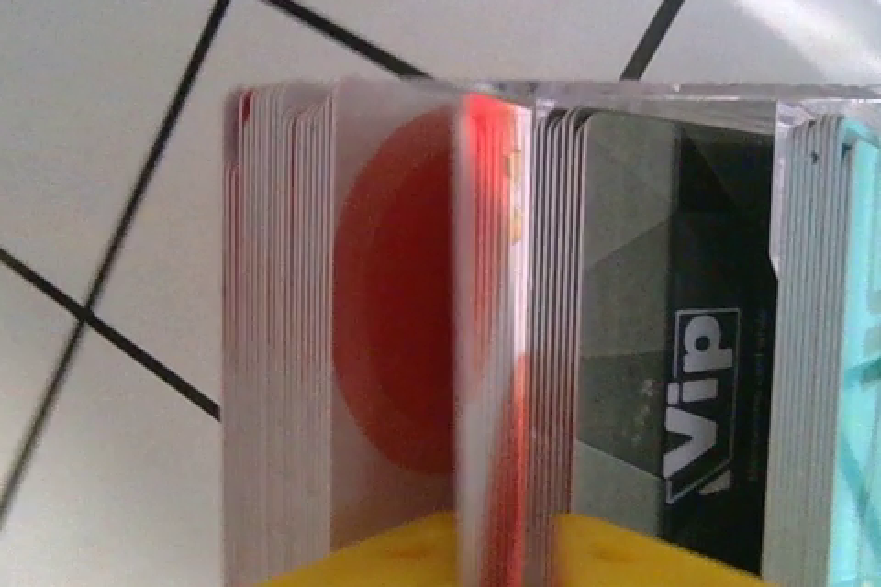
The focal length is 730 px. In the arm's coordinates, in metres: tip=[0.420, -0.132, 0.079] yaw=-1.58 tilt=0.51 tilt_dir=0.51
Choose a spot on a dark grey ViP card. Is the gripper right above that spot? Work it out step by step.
Dark grey ViP card: at (700, 373)
Spot straight below the gripper: (520, 541)
Gap right in the picture ≈ 0.023 m
Gap up in the picture ≈ 0.020 m
Picture right, in the arm's axes = (cos(yaw), sin(yaw)) = (cos(-1.58), sin(-1.58)) = (-0.009, -1.000)
Picture up, in the arm's axes = (-sin(yaw), cos(yaw)) = (1.000, -0.009)
Move = gap right * picture right + gap up * picture up = 0.023 * (-0.009, -1.000) + 0.020 * (1.000, -0.009) = (0.020, -0.023) m
Target = tip + move = (0.420, -0.132) + (0.020, -0.023) = (0.440, -0.155) m
Length of the move = sqrt(0.020^2 + (-0.023)^2) = 0.030 m
Lined up (within 0.02 m)? 0.030 >= 0.02, so no
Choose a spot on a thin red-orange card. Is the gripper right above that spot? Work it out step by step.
Thin red-orange card: at (492, 393)
Spot straight below the gripper: (520, 541)
Gap right in the picture ≈ -0.001 m
Gap up in the picture ≈ 0.022 m
Picture right, in the arm's axes = (cos(yaw), sin(yaw)) = (cos(-1.58), sin(-1.58)) = (-0.009, -1.000)
Picture up, in the arm's axes = (-sin(yaw), cos(yaw)) = (1.000, -0.009)
Move = gap right * picture right + gap up * picture up = -0.001 * (-0.009, -1.000) + 0.022 * (1.000, -0.009) = (0.022, 0.001) m
Target = tip + move = (0.420, -0.132) + (0.022, 0.001) = (0.442, -0.131) m
Length of the move = sqrt(0.022^2 + 0.001^2) = 0.022 m
Lined up (within 0.02 m)? 0.022 >= 0.02, so no
